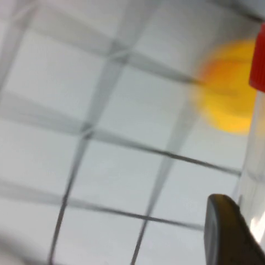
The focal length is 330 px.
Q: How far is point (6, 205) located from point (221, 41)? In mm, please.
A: ~142 millimeters
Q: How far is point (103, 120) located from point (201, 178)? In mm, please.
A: ~67 millimeters
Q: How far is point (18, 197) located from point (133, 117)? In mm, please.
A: ~75 millimeters
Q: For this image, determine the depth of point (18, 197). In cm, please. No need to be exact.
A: ~18 centimeters
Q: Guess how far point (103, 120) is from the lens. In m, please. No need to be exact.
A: ~0.18 meters
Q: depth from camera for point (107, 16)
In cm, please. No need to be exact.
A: ~16 centimeters
